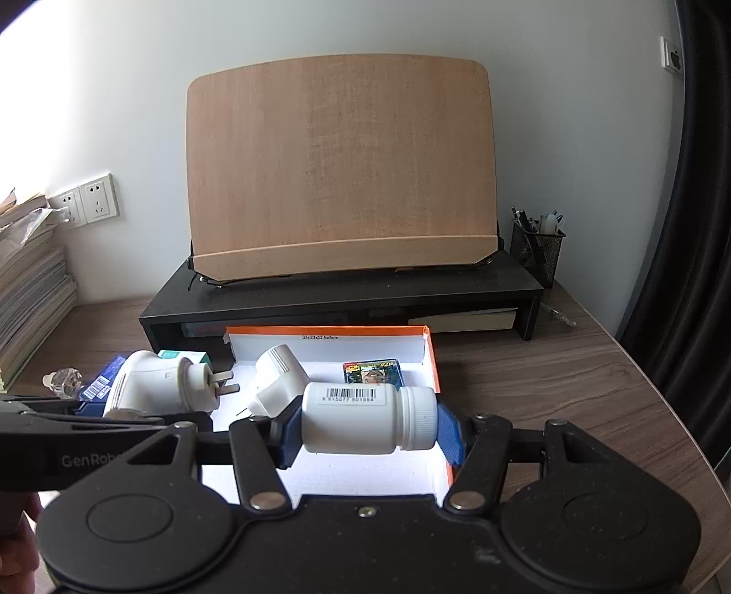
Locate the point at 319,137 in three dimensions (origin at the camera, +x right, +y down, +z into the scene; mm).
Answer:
(-56, -214, 358)

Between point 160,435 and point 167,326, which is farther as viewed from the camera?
point 167,326

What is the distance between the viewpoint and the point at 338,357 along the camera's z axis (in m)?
0.376

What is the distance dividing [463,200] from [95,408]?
500 millimetres

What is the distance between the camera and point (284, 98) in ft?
1.108

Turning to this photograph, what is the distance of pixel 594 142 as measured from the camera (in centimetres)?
46.4

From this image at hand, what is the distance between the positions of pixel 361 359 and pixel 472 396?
0.127 m

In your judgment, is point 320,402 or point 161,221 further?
point 161,221

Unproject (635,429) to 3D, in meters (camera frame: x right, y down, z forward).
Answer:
(0.288, 0.117, 0.267)

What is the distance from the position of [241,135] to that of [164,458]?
15.38 inches

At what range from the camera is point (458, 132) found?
1.189ft

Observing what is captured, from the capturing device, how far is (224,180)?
365 millimetres

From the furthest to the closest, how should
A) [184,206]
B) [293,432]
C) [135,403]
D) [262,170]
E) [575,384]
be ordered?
[184,206], [262,170], [575,384], [135,403], [293,432]

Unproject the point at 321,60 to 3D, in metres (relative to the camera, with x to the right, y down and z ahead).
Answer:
(-0.055, -0.314, 0.324)

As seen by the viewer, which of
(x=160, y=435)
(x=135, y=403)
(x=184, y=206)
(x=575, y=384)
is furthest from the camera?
(x=184, y=206)

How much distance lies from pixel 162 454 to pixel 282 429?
3.8 cm

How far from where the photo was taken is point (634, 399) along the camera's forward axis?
0.992 ft

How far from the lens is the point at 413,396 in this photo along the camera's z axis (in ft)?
0.417

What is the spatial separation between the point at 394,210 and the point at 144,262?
18.35 inches

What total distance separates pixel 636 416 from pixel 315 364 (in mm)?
376

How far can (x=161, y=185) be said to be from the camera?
1.514 ft

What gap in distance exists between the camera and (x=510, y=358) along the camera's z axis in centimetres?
38.2

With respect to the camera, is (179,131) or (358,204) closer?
(358,204)
